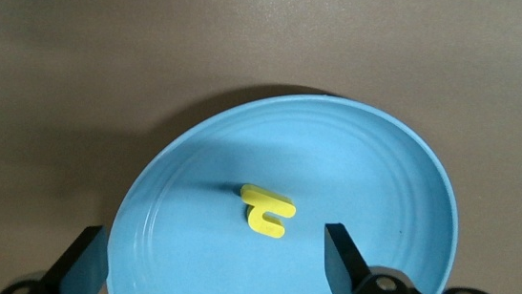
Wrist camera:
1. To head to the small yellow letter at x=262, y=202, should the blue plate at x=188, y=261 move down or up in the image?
up
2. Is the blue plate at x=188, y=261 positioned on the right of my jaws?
no
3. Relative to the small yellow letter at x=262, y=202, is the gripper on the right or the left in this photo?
left
